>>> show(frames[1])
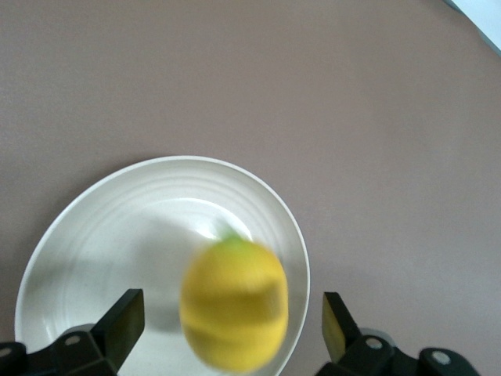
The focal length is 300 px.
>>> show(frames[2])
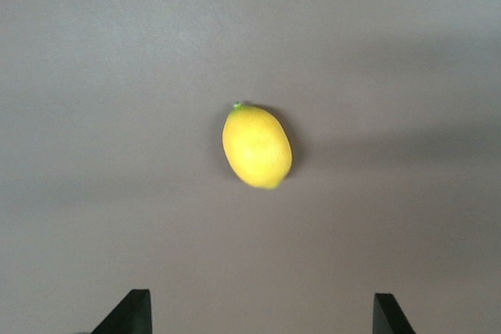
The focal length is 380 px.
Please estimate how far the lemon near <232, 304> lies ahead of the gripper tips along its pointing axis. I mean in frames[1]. About 0.6 cm
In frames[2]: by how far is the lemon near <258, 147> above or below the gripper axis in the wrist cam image Up: 6.5 cm
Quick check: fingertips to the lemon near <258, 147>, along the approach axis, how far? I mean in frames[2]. About 18.6 cm
